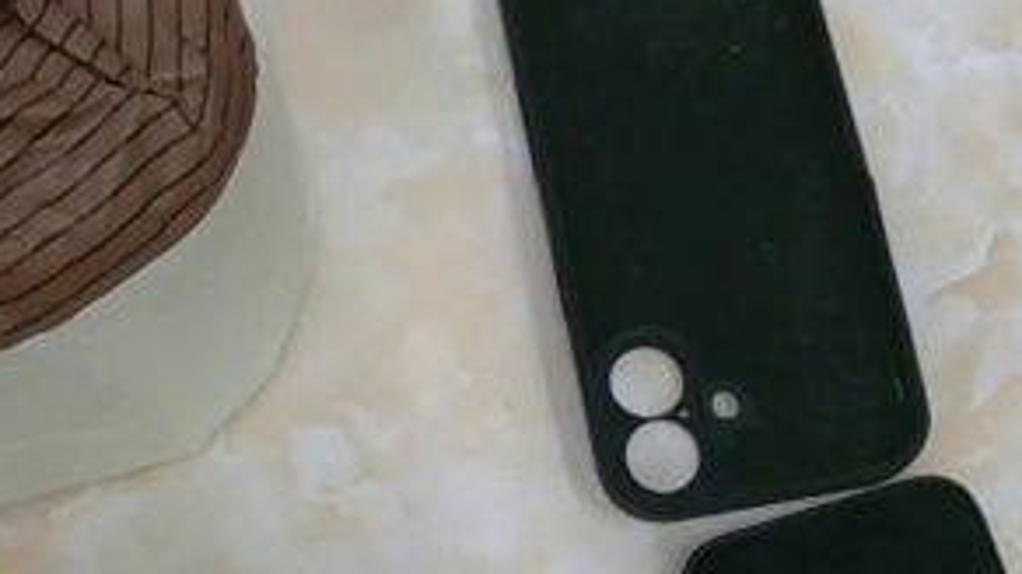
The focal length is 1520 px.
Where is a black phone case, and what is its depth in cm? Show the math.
Pixel: (792, 330)
Edges: (548, 235), (866, 166)
Size in pixels = sqrt((866 - 548)^2 + (235 - 166)^2) = 325 px
Real size: about 7.8 cm
Depth = focal length * real size / size in pixels = 1520 * 7.8 / 325 = 36.5 cm
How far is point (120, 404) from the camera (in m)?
0.283
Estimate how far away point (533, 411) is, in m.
0.343
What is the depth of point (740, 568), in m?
0.331
